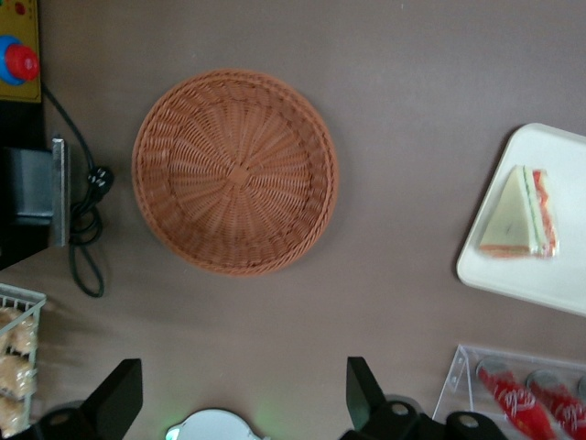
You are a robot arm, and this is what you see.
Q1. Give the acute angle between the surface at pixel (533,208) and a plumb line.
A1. 39°

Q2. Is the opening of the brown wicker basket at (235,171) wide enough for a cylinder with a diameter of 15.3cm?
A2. yes

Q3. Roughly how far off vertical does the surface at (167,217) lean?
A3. 35°

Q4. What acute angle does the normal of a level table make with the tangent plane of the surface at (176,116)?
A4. 34°

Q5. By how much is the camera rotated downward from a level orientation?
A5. 75°

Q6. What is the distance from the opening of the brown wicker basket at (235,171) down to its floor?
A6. 4.2cm

